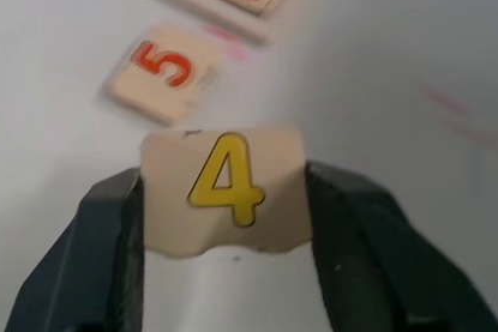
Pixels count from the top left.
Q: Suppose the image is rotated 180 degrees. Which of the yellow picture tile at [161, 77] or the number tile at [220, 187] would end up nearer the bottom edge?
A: The yellow picture tile.
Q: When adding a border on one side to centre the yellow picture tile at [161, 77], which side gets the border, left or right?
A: Left.
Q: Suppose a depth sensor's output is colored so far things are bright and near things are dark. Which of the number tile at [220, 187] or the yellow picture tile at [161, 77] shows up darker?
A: The number tile.
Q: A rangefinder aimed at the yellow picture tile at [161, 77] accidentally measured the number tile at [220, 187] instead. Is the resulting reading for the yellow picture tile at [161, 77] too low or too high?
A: Too low.
